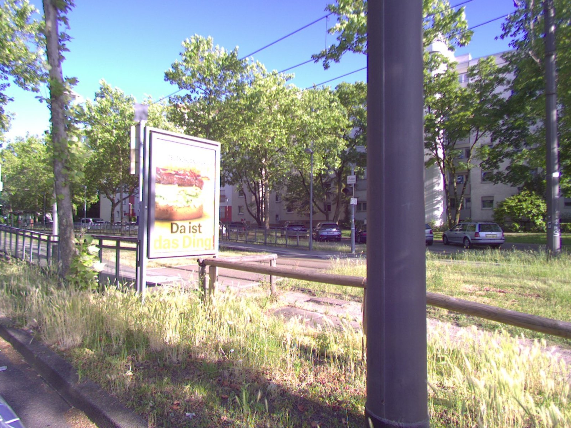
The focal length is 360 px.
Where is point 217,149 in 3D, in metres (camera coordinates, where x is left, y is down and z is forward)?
(1.20, -1.09, 6.17)

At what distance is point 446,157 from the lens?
3315cm

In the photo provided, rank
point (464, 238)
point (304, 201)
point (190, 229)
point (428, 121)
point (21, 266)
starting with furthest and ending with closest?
point (304, 201) > point (464, 238) > point (21, 266) > point (190, 229) > point (428, 121)

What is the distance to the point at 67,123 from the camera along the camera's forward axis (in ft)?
17.2

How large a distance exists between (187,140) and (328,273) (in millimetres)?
5149

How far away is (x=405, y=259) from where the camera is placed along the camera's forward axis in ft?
37.2

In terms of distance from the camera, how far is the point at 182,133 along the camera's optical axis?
5703 mm

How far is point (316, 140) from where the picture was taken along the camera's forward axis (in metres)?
29.4

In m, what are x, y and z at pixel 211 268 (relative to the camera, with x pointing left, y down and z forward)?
(2.15, 1.54, 10.19)

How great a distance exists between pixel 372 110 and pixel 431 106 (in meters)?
0.32

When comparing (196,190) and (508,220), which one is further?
(508,220)

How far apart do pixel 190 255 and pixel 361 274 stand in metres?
4.63

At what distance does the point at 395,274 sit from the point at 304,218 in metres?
42.6

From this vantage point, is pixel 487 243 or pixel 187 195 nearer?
pixel 187 195

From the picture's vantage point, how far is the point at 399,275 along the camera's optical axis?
8.54 meters

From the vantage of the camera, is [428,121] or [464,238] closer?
[428,121]

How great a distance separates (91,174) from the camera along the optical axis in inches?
1611

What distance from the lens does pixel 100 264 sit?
17.4 feet

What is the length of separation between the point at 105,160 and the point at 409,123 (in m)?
39.8

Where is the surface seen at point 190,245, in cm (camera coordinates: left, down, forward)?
(157, 51, 576)

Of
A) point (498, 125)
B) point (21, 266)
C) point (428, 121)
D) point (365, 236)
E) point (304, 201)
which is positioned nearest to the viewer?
point (428, 121)

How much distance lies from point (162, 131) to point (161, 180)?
75cm

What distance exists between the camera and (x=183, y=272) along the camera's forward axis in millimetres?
9425
